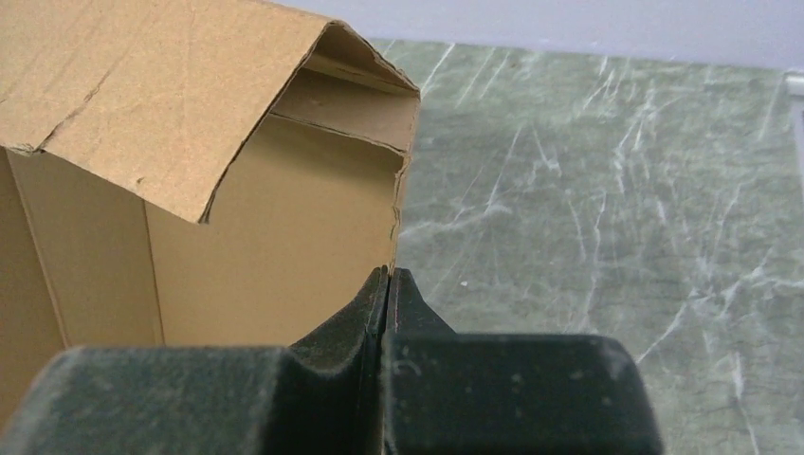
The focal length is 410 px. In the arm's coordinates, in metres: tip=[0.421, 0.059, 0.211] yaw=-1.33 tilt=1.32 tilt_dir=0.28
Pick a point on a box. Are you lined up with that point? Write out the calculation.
Box: at (208, 118)
Going straight down, the gripper lands at: (436, 356)
Offset right in the image: about -0.031 m
Offset up in the image: about 0.015 m
Image right, in the arm's axes = (cos(yaw), sin(yaw)) = (cos(-1.33), sin(-1.33)) = (0.238, -0.971)
Image up, in the arm's axes = (-sin(yaw), cos(yaw)) = (0.971, 0.238)
Move = offset right * image right + offset up * image up = -0.031 * (0.238, -0.971) + 0.015 * (0.971, 0.238) = (0.007, 0.034) m
Target = tip + move = (0.421, 0.059) + (0.007, 0.034) = (0.428, 0.093) m
Distance to move = sqrt(0.007^2 + 0.034^2) = 0.035 m
Lined up (within 0.02 m)? 0.035 >= 0.02, so no
